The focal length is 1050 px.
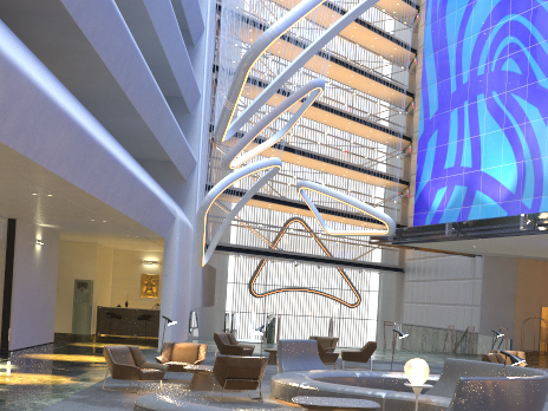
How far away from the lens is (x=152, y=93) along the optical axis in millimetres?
25854

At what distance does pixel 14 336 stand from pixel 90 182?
402 inches

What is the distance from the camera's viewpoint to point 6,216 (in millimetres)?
27137

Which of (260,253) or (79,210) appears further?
(260,253)

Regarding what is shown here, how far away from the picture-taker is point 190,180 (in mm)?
40210

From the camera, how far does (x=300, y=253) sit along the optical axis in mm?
51773

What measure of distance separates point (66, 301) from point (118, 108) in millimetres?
12743

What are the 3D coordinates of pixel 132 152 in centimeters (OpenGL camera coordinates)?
(-510, 187, -3852)

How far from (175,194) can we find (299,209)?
521 inches

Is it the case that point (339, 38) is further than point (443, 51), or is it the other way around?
point (339, 38)

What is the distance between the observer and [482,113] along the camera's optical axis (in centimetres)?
3784

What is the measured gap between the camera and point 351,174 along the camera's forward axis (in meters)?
57.9

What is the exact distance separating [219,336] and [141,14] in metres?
8.94

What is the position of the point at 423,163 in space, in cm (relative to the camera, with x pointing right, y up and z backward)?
(602, 167, -4223)

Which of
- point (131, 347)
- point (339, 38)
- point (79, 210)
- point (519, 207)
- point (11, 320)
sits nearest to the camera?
point (131, 347)

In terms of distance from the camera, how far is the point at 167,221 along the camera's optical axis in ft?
103

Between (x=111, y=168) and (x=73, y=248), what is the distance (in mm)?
20698

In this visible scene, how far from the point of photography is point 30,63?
44.8 ft

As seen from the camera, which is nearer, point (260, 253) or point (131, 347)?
point (131, 347)

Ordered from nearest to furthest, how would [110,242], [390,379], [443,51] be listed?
[390,379] < [110,242] < [443,51]

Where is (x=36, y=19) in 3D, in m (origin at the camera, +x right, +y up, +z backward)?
(-4.46, 3.47, -20.24)

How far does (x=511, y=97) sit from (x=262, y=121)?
9761 mm

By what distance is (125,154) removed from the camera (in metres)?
23.5
